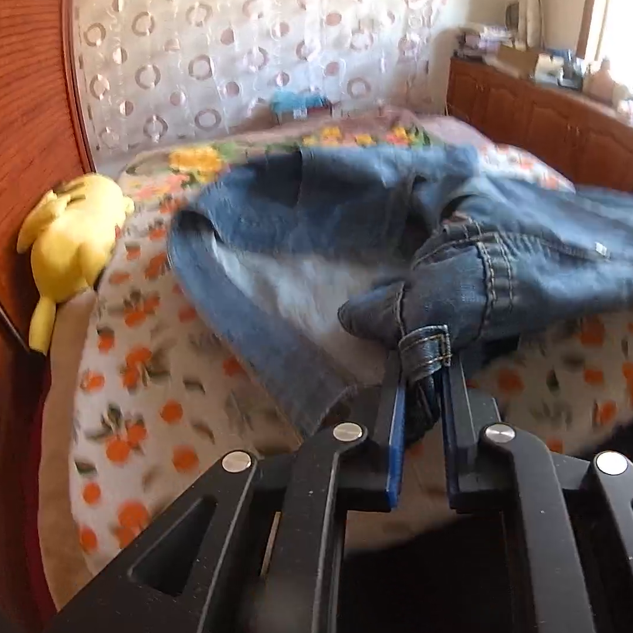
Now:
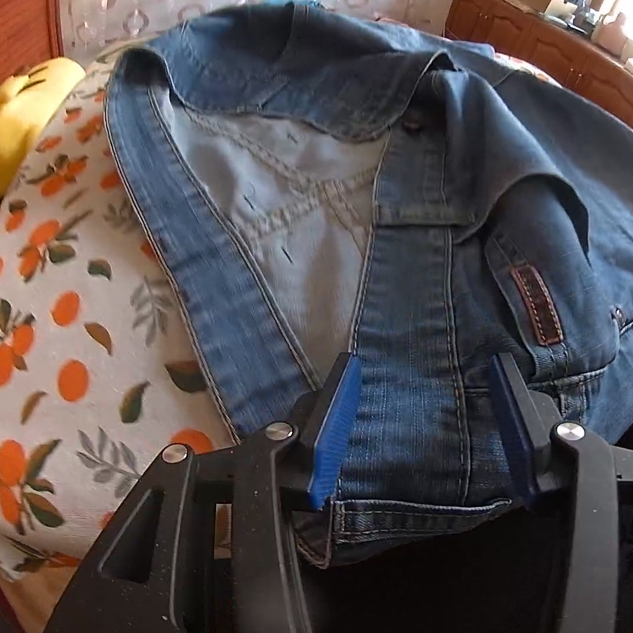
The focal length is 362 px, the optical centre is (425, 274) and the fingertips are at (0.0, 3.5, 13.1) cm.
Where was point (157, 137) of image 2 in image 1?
[215, 276]
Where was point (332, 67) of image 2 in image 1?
[340, 207]
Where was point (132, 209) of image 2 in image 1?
[210, 336]
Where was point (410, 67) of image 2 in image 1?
[396, 200]
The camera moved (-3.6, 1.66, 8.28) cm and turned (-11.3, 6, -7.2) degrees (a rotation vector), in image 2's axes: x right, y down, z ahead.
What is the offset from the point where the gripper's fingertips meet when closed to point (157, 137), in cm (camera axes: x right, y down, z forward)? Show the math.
Match in image 1: (215, 276)
Lens distortion: too large to triangulate
Depth ≈ 17.2 cm
Right of the camera ≈ -17.1 cm
Down from the camera ≈ -8.8 cm
Offset = (right, down, depth) - fingertips = (-17.1, -8.8, 17.2) - (0.0, 3.5, 13.1) = (-17.1, -12.3, 4.1) cm
Would the fingertips close on that exact spot? no
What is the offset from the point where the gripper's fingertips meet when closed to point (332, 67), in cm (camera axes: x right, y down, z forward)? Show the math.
Match in image 1: (340, 207)
Lens distortion: too large to triangulate
Depth ≈ 26.2 cm
Right of the camera ≈ -7.8 cm
Down from the camera ≈ -17.5 cm
Offset = (right, down, depth) - fingertips = (-7.8, -17.5, 26.2) - (0.0, 3.5, 13.1) = (-7.8, -21.0, 13.1) cm
Would the fingertips close on that exact spot? no
